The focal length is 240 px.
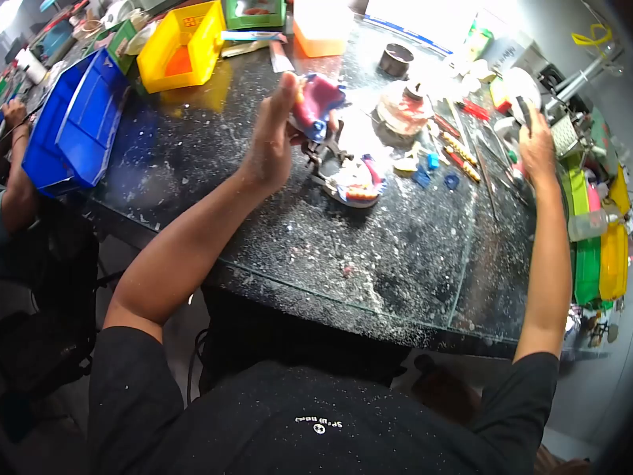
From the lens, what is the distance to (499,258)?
12.10 inches

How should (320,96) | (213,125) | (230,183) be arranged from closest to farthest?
(320,96), (230,183), (213,125)

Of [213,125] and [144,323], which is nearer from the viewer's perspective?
[144,323]

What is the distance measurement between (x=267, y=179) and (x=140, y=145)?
23.7cm

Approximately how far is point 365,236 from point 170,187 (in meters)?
0.257

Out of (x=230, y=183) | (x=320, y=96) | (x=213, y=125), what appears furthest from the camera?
(x=213, y=125)

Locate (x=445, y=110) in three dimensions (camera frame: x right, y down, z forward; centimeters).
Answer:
(22.4, -21.4, 33.4)

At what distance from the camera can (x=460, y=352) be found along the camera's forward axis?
28.2 centimetres

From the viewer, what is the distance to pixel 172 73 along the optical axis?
0.265 metres

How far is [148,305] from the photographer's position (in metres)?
0.202

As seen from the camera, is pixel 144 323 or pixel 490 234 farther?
pixel 490 234

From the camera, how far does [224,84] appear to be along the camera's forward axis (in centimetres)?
29.8

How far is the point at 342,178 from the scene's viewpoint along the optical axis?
280 millimetres

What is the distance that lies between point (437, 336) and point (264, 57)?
0.497m

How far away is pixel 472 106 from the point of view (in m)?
0.329

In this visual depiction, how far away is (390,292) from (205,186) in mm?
262

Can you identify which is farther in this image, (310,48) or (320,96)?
(310,48)

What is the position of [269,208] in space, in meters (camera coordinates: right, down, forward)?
(-0.055, -0.034, 0.281)

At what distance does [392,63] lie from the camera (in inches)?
11.95

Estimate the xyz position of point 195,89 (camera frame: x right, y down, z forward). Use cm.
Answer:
(-18.5, -22.9, 29.2)

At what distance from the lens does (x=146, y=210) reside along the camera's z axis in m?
0.264

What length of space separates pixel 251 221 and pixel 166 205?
0.387 feet

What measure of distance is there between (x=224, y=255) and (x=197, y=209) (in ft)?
0.236
